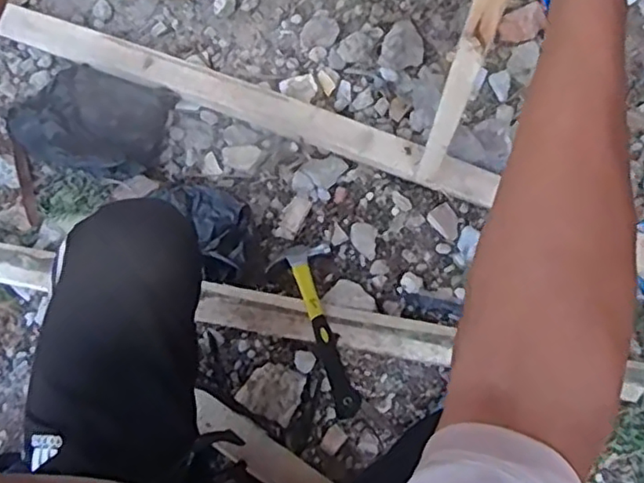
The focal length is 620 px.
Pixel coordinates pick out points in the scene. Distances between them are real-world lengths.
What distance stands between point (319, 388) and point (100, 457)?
1.156 feet

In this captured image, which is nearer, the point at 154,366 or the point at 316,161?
the point at 154,366

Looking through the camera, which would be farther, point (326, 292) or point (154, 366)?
point (326, 292)

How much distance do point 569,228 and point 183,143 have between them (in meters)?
0.715

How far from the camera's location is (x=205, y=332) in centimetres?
85.1

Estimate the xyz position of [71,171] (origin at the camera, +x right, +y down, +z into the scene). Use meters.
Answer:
(-0.363, -0.102, 0.904)

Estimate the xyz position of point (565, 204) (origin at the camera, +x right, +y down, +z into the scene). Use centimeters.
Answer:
(11.8, -1.8, 30.3)

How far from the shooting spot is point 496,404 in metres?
0.286

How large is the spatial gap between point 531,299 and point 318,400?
0.565m

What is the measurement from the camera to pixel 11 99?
945 millimetres

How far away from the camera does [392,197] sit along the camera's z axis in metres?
0.911

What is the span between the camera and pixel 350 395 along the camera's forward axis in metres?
0.708

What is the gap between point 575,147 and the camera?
1.001 ft

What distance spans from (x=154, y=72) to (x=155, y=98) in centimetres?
4.0

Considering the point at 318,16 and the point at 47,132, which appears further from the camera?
the point at 318,16

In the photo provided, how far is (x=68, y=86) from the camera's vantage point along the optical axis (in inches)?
36.47

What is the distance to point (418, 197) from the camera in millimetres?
908

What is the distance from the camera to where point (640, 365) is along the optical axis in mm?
813

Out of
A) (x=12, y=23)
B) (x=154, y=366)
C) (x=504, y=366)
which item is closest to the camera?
(x=504, y=366)

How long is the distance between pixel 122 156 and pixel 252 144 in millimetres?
185

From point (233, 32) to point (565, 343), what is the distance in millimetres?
825

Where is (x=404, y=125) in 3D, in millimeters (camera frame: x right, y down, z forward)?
(124, -175, 938)

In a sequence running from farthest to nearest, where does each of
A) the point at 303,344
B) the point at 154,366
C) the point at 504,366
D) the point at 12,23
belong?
the point at 12,23, the point at 303,344, the point at 154,366, the point at 504,366
